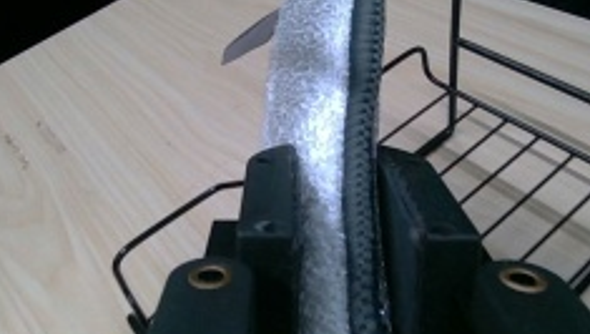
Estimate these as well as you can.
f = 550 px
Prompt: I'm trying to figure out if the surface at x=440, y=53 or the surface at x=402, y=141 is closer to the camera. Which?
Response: the surface at x=402, y=141

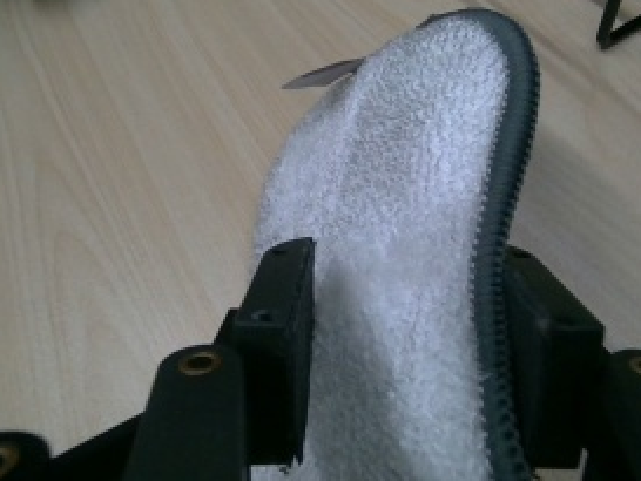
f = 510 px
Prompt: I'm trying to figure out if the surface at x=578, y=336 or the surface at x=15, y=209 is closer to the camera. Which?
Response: the surface at x=578, y=336

